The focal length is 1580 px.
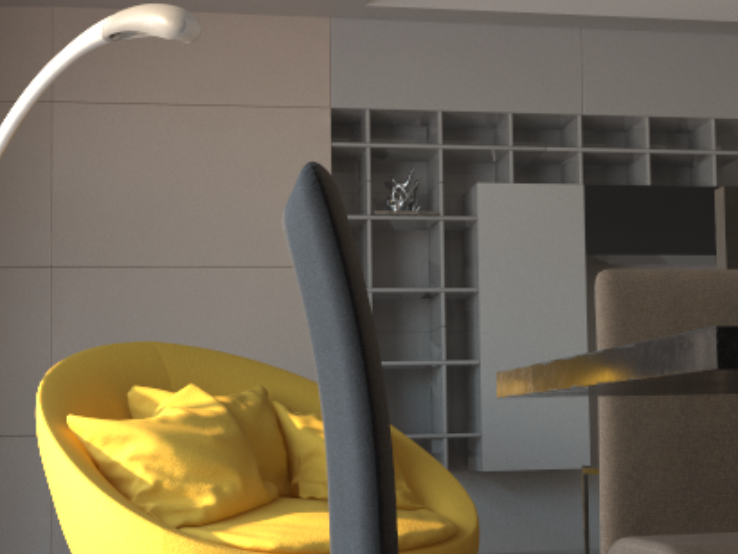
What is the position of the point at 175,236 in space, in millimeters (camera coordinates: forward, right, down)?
(6885, -806, -170)

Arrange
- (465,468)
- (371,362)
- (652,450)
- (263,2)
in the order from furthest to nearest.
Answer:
(465,468)
(263,2)
(652,450)
(371,362)

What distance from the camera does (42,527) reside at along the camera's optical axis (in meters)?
6.71

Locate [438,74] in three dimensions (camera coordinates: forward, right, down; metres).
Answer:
(7.08, 0.31, -0.90)

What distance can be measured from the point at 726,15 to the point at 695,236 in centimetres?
101

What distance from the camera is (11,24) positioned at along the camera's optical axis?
6.93 meters

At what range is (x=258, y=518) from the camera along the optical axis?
4.78 meters

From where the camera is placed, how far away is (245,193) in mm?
6936

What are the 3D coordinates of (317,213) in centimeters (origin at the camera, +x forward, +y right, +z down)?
(171, -5, -7)

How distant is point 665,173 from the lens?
753 centimetres

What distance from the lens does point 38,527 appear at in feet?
22.0

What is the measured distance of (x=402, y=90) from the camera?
706cm

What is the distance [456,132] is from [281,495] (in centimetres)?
264

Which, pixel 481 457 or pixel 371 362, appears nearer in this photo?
pixel 371 362

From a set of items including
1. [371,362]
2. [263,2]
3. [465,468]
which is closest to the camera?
[371,362]

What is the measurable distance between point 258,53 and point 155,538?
3071 mm

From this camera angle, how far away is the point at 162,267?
23.8 feet

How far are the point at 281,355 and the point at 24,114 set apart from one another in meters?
2.49

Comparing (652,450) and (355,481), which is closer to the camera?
(355,481)

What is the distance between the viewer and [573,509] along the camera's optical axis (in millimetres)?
7346

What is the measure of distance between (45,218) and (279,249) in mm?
965

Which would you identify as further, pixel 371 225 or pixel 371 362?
pixel 371 225

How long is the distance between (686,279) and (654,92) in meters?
4.45
